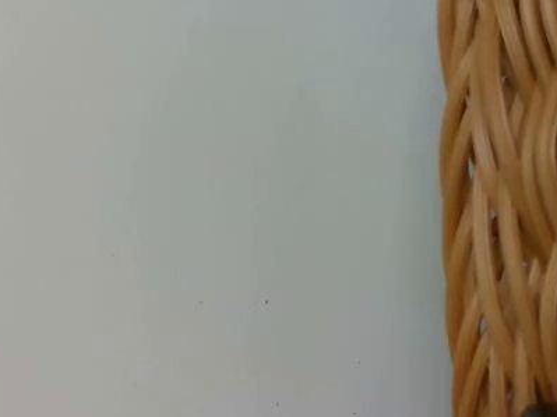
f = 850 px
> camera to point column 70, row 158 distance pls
Roughly 24.0 cm.
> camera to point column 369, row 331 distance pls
Roughly 28.0 cm.
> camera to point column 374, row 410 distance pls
Roughly 27.9 cm.
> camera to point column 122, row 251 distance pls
Roughly 24.4 cm.
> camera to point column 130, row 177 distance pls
Roughly 24.7 cm.
